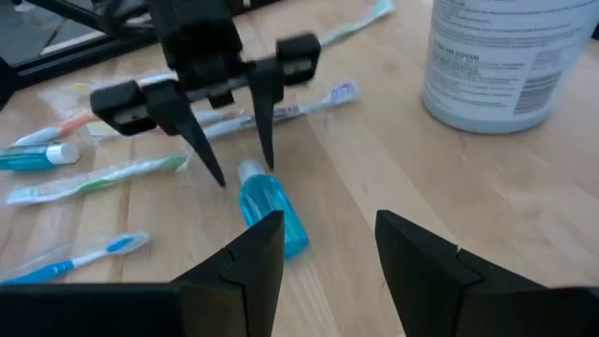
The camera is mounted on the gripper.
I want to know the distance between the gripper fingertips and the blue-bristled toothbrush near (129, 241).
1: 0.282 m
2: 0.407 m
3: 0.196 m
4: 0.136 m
3
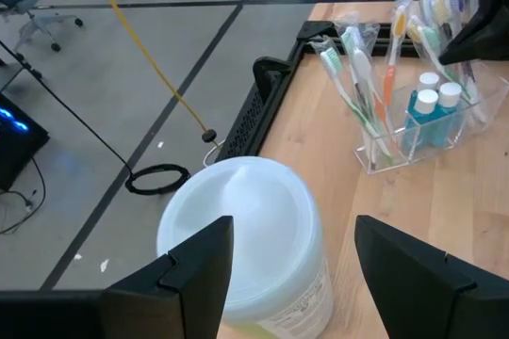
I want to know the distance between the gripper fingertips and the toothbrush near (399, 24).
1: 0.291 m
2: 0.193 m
1
